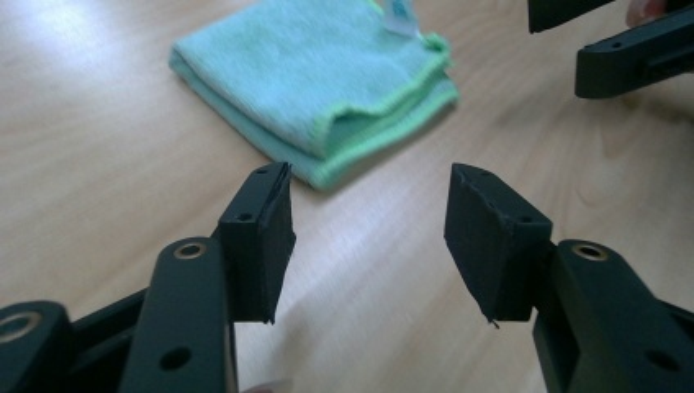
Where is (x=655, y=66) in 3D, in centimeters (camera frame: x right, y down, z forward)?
(11.5, -4.9, 13.2)

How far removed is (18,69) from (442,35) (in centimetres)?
26.5

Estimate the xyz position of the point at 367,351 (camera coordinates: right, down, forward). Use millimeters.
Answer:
(7, 57, 130)

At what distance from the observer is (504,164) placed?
0.620 feet

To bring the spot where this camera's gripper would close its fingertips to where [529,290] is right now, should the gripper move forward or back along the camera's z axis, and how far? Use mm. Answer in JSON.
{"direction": "back", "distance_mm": 29}

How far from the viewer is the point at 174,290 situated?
0.063m

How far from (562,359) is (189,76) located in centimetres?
20.6

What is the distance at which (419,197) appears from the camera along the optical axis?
172mm

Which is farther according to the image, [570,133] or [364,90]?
[570,133]

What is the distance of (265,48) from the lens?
7.64 inches

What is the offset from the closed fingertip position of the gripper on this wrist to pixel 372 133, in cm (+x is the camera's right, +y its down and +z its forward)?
(0.8, -2.7, 7.0)

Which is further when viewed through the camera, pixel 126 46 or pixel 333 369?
pixel 126 46

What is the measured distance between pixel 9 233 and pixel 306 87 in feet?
0.466

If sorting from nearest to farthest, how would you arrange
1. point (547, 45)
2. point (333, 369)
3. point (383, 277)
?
point (333, 369), point (383, 277), point (547, 45)

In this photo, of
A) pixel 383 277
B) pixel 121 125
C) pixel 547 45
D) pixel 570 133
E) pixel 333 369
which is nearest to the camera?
pixel 333 369

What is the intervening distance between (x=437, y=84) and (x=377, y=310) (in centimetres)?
13.1

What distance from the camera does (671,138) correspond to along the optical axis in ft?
0.697

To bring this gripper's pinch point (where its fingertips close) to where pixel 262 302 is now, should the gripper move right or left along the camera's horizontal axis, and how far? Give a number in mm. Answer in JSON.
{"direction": "left", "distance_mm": 24}

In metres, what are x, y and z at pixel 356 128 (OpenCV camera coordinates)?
(0.004, -0.033, 0.173)

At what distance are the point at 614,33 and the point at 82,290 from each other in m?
0.381

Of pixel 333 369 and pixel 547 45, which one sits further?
pixel 547 45

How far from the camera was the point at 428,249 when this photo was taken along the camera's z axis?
6.15 inches

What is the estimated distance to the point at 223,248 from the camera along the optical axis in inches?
3.03

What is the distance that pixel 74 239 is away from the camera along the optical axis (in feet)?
0.476

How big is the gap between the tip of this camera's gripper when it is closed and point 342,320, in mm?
59

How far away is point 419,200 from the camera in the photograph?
17.1 centimetres

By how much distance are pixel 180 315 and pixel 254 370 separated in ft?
0.257
